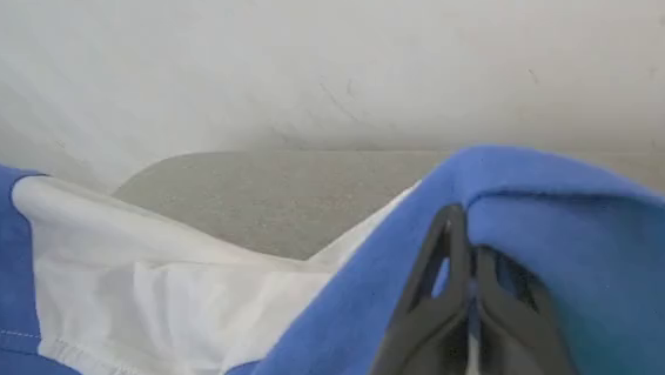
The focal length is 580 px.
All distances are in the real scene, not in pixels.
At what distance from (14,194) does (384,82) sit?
39.5 cm

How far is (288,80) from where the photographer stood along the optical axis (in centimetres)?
68.8

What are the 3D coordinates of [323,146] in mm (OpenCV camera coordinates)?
(-10, -53, 767)

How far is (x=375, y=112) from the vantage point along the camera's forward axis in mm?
657

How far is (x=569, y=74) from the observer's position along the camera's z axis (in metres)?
0.469

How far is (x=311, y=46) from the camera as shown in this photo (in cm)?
61.6

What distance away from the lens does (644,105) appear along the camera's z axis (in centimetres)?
45.3

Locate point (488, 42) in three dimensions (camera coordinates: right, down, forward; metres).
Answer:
(0.134, -0.127, 0.489)

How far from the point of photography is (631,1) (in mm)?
384

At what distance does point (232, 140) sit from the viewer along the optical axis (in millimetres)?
876

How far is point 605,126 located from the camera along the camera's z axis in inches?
19.47

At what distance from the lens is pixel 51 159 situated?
1327mm

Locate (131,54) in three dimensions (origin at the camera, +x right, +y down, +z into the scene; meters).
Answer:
(-0.249, -0.170, 0.804)

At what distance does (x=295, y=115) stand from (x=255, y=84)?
5.9 cm
